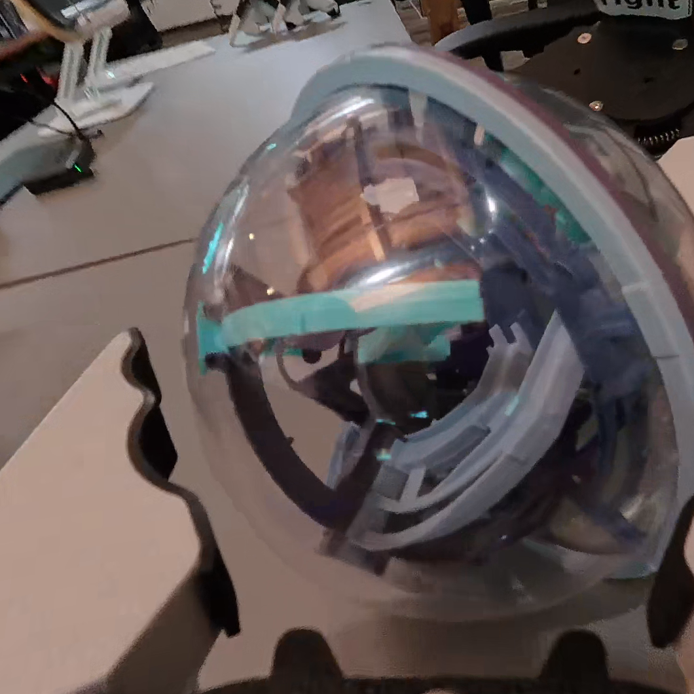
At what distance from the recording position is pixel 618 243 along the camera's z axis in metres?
0.087

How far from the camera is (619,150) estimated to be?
115 mm

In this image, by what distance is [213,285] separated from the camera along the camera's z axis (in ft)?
0.425

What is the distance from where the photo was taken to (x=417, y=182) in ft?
0.356

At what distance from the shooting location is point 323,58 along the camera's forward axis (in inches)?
39.24

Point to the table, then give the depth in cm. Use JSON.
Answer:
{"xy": [39, 279], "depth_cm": 55.8}

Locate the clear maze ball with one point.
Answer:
[454, 340]

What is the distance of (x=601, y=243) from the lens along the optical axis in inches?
3.48

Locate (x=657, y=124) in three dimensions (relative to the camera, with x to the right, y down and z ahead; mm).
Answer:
(121, -86, 187)

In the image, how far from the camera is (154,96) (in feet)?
3.576

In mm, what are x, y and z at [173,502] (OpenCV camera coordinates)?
(-24, 23, 83)

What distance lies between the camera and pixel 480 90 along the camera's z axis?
0.098 meters
